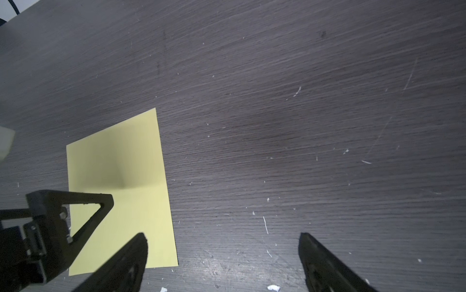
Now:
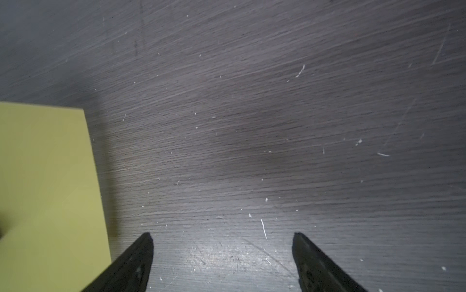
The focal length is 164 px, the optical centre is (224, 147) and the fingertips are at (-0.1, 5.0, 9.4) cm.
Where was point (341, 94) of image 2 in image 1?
[331, 111]
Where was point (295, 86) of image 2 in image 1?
[292, 104]
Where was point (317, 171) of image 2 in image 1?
[311, 175]
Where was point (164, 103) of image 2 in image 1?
[181, 115]
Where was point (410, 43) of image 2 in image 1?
[386, 72]
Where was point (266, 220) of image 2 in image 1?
[268, 217]
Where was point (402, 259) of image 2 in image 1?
[384, 252]
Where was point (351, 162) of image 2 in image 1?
[339, 168]
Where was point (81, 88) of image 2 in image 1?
[108, 100]
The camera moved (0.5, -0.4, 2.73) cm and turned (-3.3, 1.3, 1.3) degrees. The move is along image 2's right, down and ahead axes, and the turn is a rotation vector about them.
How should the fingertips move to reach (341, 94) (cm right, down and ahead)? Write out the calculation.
Same point in image 1: (331, 111)
Lens distortion: small
Corrected for the turn = (331, 111) rotated by (3.3, -1.3, -1.3) degrees = (326, 99)
Shift in x = 326 − 341 = -15 px
Pixels from centre = 326 − 224 = 102 px
Depth = (focal length × move right − pixels from centre × move ahead) ÷ shift = (164 × 0.5 − 102 × 2.73) ÷ (-15) = (82 − 278.46) ÷ (-15) = -196.46 ÷ (-15) = 13.1 cm
Right of the camera ≈ 9.5 cm
Down from the camera ≈ -3.9 cm
Offset = (right, down, depth) − fingertips = (9.5, -3.9, 13.1) − (-0.1, 5.0, 9.4) = (9.6, -8.9, 3.7) cm
Would the fingertips close on that exact spot? no
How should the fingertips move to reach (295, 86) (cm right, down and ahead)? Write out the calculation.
Same point in image 1: (292, 104)
Lens distortion: small
Corrected for the turn = (292, 104) rotated by (3.3, -1.3, -1.3) degrees = (288, 93)
Shift in x = 288 − 295 = -7 px, too small to triangulate
Depth ≈ 14.3 cm
Right of the camera ≈ 6.2 cm
Down from the camera ≈ -5.0 cm
Offset = (right, down, depth) − fingertips = (6.2, -5.0, 14.3) − (-0.1, 5.0, 9.4) = (6.3, -10.0, 4.9) cm
Would the fingertips close on that exact spot? no
